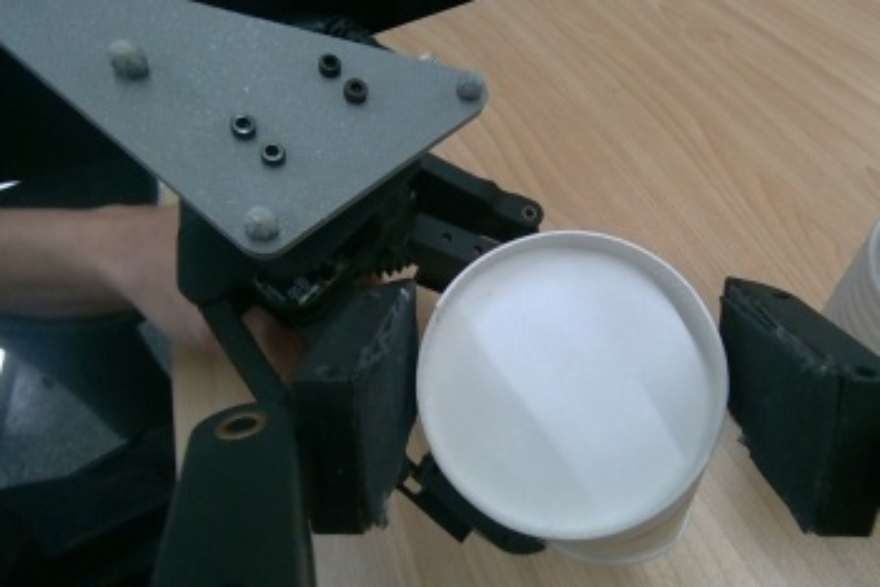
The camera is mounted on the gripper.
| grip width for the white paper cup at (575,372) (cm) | 4.9 |
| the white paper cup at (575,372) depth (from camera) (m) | 0.089 |
